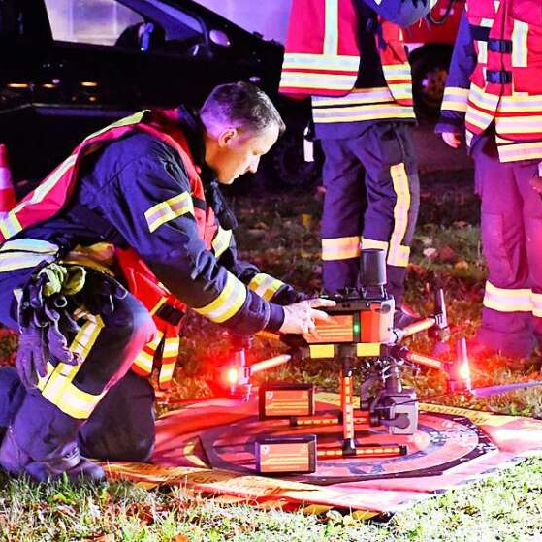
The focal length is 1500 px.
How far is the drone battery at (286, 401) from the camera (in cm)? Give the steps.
Edge pixels: (258, 401), (314, 401)
Physical size: about 20.8 cm
Size in pixels = 314 - 258 = 56 px
Distance from the camera = focal length * physical size / size in pixels = 1500 * 20.8 / 56 = 557.1 cm
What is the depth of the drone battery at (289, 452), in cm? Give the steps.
Edge pixels: (254, 456), (316, 454)
Physical size: about 21.1 cm
Size in pixels = sqrt((316 - 254)^2 + (456 - 454)^2) = 62 px
Distance from the camera = focal length * physical size / size in pixels = 1500 * 21.1 / 62 = 510.5 cm
